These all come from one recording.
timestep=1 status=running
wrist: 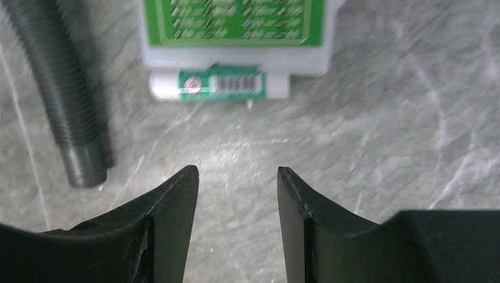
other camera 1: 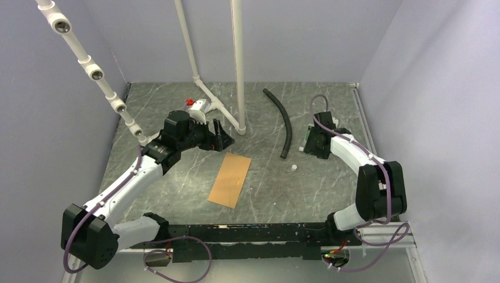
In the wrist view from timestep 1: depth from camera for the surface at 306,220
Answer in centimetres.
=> 7.9 cm
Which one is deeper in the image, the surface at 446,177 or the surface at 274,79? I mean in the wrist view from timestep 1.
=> the surface at 446,177
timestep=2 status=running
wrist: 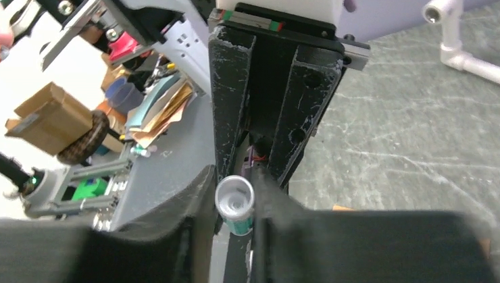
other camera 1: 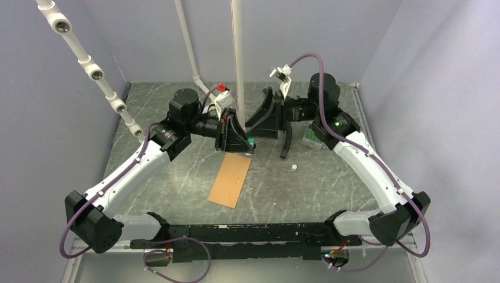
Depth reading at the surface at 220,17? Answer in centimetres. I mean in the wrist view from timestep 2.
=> 13.9 cm
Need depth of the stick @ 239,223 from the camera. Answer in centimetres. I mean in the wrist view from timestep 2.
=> 14.3 cm
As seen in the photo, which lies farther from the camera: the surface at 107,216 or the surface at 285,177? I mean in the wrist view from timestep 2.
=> the surface at 107,216
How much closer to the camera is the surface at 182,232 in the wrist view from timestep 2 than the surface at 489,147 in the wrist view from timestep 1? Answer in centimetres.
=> 10.7 cm
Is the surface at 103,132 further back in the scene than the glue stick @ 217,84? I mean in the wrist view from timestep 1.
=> yes
